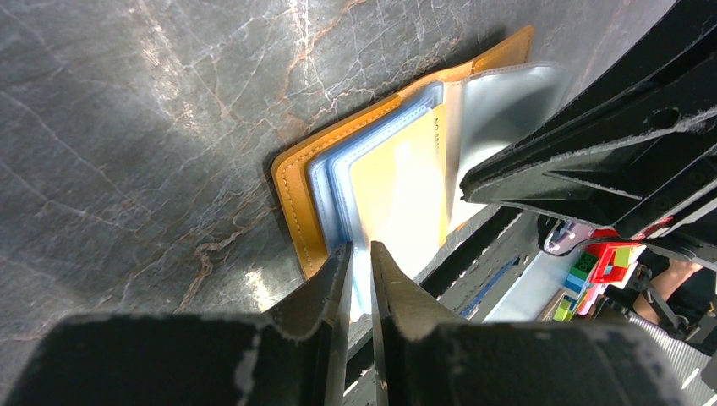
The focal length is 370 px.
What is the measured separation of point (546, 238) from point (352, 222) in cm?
33.3

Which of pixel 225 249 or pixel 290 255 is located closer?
pixel 225 249

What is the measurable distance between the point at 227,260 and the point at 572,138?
0.476ft

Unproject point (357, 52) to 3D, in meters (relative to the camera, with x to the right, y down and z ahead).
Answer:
(-0.002, -0.051, 0.121)

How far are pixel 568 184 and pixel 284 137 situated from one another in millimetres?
138

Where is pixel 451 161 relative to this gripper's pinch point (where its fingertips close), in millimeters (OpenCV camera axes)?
(44, -39, 29)

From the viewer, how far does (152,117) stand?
0.280 ft

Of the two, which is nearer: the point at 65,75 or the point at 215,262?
the point at 65,75

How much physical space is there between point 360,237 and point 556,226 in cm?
34.2

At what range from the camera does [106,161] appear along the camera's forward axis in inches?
3.23

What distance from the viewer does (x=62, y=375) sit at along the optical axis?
3.0 centimetres

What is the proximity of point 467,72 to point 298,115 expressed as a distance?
3.51 inches

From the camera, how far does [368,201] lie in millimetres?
140

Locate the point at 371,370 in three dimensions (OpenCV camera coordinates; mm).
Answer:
(4, 106, 234)

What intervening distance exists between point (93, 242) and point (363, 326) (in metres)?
0.145

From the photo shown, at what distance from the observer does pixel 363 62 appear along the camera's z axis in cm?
12.5

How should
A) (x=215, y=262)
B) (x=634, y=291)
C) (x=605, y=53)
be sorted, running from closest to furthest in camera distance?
(x=215, y=262), (x=605, y=53), (x=634, y=291)

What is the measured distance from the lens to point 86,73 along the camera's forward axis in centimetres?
7.3

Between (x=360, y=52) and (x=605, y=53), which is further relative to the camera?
(x=605, y=53)

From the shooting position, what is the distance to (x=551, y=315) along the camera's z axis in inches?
28.93

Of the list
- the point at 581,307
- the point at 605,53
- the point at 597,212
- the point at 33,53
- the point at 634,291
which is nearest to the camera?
the point at 33,53

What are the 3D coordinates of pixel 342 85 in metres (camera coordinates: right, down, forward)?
(-0.007, -0.040, 0.123)

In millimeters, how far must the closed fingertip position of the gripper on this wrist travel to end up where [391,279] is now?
49

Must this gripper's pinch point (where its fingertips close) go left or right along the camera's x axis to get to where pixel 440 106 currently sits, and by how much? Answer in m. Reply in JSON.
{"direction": "right", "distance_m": 0.034}

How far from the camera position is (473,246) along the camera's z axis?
28.6 centimetres

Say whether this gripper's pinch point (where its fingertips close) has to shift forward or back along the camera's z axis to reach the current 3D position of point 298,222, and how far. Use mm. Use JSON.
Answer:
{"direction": "back", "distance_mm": 22}

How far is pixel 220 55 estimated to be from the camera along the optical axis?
0.297 feet
